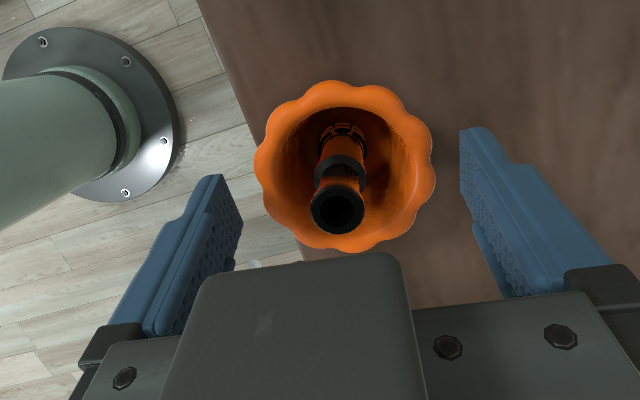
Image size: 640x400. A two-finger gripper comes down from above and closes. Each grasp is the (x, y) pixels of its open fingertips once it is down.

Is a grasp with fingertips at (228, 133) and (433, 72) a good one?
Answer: No

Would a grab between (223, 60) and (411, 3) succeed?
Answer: No

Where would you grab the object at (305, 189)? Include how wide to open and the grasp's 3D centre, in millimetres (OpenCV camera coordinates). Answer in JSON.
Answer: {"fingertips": [[299, 80], [383, 252]], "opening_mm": 90, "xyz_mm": [11, -12, 172]}

